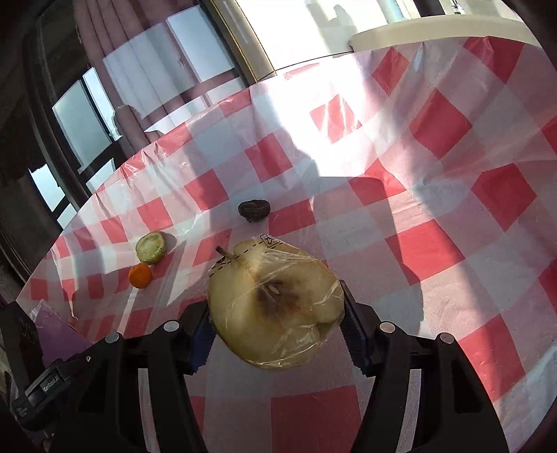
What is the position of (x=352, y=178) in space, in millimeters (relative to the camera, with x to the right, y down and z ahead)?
(95, -69, 262)

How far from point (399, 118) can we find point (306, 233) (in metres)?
0.168

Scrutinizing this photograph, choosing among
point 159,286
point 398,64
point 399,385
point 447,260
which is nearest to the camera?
point 399,385

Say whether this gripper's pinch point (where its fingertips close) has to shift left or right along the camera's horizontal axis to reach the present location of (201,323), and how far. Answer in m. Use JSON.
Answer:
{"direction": "left", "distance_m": 0.033}

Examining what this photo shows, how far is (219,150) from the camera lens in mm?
291

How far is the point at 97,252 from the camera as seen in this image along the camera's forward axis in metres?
0.344

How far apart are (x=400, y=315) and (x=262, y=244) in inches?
4.17

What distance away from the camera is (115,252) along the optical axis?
13.64 inches

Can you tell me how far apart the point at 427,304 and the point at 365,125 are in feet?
0.735

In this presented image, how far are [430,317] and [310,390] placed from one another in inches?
3.64

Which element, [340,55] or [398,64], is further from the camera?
[340,55]

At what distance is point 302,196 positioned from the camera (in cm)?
28.5

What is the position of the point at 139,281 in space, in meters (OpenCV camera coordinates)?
(-0.211, 0.075, 0.268)

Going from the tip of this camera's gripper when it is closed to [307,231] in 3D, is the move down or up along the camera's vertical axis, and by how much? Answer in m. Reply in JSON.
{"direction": "up", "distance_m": 0.037}

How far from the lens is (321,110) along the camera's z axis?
0.253 meters

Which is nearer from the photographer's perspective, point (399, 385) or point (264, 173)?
point (399, 385)

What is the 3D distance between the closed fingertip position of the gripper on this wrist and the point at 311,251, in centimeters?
8.4

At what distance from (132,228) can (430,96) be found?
18.85 inches

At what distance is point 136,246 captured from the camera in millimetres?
316

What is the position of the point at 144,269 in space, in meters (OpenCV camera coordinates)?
(-0.206, 0.057, 0.276)

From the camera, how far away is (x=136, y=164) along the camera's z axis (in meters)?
0.282

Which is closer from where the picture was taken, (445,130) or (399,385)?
(399,385)

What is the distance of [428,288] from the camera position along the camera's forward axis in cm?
12.6

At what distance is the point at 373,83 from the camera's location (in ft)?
0.702

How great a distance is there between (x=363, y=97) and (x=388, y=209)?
0.156m

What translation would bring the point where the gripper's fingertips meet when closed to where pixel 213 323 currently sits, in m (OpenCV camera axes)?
(-0.030, 0.003, -0.045)

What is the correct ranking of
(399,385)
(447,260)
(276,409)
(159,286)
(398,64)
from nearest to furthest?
(399,385), (276,409), (447,260), (398,64), (159,286)
